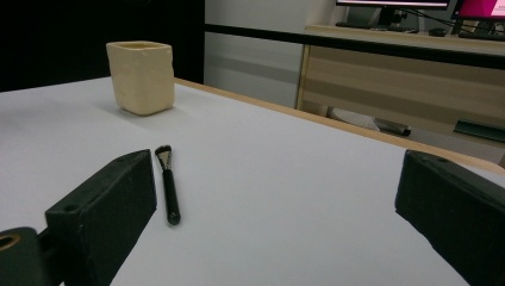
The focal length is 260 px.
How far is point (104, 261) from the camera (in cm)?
6.4
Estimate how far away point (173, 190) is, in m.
0.253
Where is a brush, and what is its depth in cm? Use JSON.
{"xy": [167, 186], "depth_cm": 25.5}
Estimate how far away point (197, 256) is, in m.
0.196
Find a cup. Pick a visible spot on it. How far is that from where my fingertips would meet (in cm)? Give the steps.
Where the fingertips would meet: at (272, 157), depth ≈ 11.2 cm
Cup: at (142, 78), depth ≈ 40.3 cm
Forward = object depth - fingertip depth = 40.3 - 11.2 = 29.1 cm
Right of the fingertips ≈ -18.0 cm
Down from the fingertips ≈ -10.7 cm
Straight-line distance = √(forward² + right² + down²) = √(29.1² + (-18.0)² + (-10.7)²) = 35.9 cm
